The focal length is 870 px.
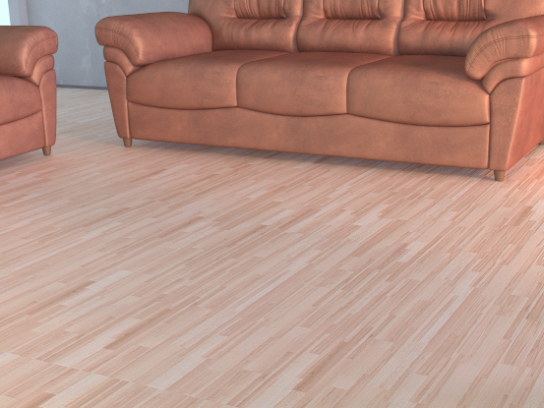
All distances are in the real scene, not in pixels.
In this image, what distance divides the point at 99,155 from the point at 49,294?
1.91 m

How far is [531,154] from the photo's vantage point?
13.4 feet

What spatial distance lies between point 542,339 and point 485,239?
0.80 m

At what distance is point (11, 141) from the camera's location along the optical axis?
409 centimetres

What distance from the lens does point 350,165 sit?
397cm

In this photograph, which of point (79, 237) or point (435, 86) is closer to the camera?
point (79, 237)

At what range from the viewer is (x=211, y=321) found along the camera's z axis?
2.26m

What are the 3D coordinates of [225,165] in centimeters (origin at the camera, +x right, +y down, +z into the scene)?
(-21, -18, 404)

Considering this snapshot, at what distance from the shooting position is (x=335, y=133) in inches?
153

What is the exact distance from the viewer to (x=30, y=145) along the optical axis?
420cm

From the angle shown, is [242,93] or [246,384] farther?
[242,93]

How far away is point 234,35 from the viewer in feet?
15.4

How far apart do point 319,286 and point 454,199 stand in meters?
1.08

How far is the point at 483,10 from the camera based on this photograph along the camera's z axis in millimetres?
4148

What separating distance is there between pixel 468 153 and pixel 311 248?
111cm

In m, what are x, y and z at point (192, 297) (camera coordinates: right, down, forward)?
(-0.22, 0.26, 2.44)

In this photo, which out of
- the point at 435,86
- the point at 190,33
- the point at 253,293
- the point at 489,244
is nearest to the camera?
the point at 253,293

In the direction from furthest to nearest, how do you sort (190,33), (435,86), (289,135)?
1. (190,33)
2. (289,135)
3. (435,86)

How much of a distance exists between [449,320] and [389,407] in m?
0.50

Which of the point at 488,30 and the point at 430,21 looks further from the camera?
the point at 430,21

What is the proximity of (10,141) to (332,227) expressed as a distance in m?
1.80

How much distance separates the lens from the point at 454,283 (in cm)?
248

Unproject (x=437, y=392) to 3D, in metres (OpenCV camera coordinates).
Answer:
(0.35, 0.40, 1.85)
